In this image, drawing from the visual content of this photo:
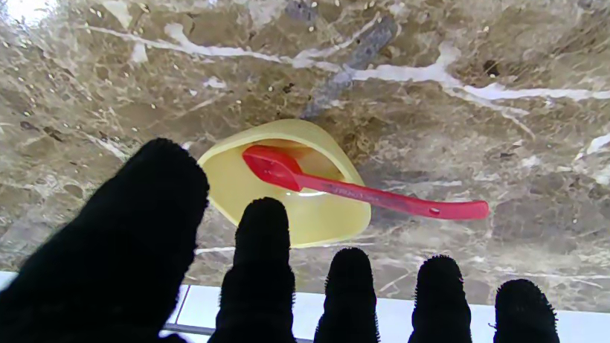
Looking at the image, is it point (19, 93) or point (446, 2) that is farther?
point (19, 93)

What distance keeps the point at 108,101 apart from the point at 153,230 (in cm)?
22.6

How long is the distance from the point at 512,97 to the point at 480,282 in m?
0.195

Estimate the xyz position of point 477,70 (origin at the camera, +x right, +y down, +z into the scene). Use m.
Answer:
(0.088, -0.051, 0.202)

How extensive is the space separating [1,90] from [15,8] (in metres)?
0.074

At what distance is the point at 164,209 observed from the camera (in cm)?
7.4

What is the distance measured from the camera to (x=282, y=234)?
0.405ft

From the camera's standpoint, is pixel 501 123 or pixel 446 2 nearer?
pixel 446 2

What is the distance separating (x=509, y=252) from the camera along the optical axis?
0.306 m

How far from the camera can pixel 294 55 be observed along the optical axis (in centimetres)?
21.5

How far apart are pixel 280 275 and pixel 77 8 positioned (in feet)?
0.631

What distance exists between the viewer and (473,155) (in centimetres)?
24.3

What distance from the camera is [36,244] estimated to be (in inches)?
17.66

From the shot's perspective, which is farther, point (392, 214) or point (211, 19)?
point (392, 214)

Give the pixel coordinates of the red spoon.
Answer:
(359, 190)

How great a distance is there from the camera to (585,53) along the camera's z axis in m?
0.184

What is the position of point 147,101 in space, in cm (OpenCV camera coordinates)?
(-9.8, -4.4, 26.0)

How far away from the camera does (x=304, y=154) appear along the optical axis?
0.239m
